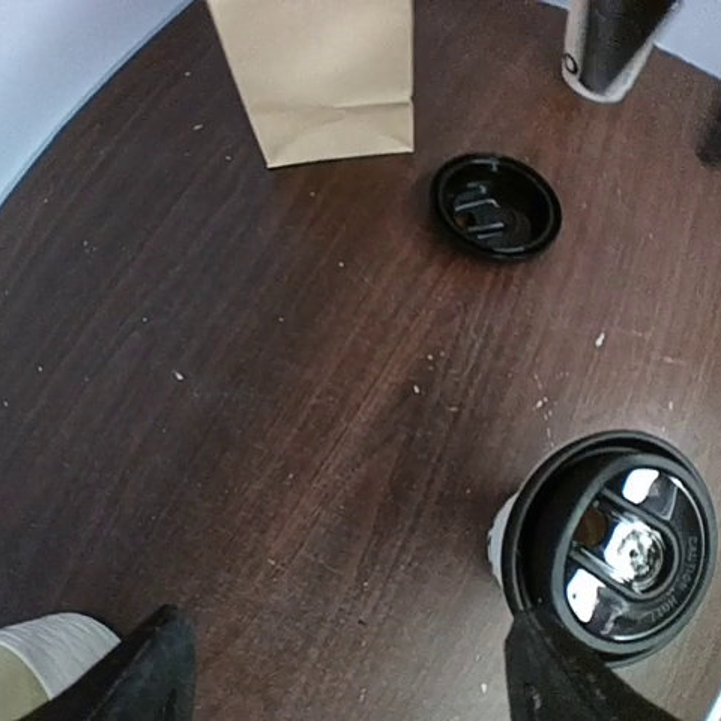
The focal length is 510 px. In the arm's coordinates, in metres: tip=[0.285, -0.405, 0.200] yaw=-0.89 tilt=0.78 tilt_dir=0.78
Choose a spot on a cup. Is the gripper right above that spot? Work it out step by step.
Cup: pixel (5, 672)
Going straight down, the gripper lands at: (383, 583)
Offset right in the image: about -0.220 m
Offset up in the image: about -0.075 m
Image right, in the arm's axes = (cos(yaw), sin(yaw)) = (cos(-0.89), sin(-0.89)) = (0.629, -0.777)
Image up, in the arm's axes = (-sin(yaw), cos(yaw)) = (0.777, 0.629)
Move = offset right * image right + offset up * image up = -0.220 * (0.629, -0.777) + (-0.075) * (0.777, 0.629) = (-0.197, 0.124) m
New position = tip + move = (0.285, -0.405) + (-0.197, 0.124) = (0.088, -0.281) m
Length of the move = sqrt((-0.197)^2 + 0.124^2) = 0.233 m
Lined up (within 0.02 m)? 0.233 >= 0.02, so no
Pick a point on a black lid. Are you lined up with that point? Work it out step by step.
Black lid: pixel (494, 206)
Going straight down, the gripper lands at: (383, 583)
Offset right in the image: about 0.082 m
Offset up in the image: about 0.240 m
Image right, in the arm's axes = (cos(yaw), sin(yaw)) = (cos(-0.89), sin(-0.89)) = (0.629, -0.777)
Image up, in the arm's axes = (-sin(yaw), cos(yaw)) = (0.777, 0.629)
Move = offset right * image right + offset up * image up = 0.082 * (0.629, -0.777) + 0.240 * (0.777, 0.629) = (0.238, 0.087) m
New position = tip + move = (0.285, -0.405) + (0.238, 0.087) = (0.523, -0.318) m
Length of the move = sqrt(0.238^2 + 0.087^2) = 0.253 m
Lined up (within 0.02 m)? 0.253 >= 0.02, so no
